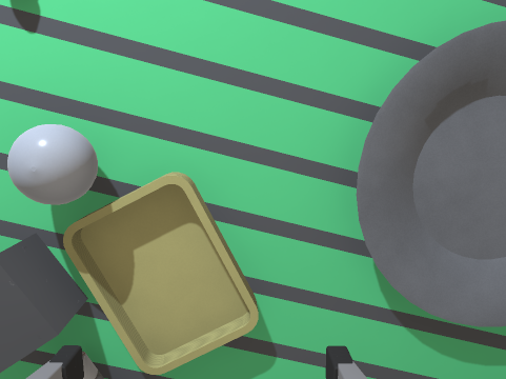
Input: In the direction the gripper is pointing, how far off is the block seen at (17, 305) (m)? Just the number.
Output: 0.011
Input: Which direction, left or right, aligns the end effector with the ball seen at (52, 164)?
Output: left
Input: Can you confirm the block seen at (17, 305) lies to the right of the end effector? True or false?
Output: false
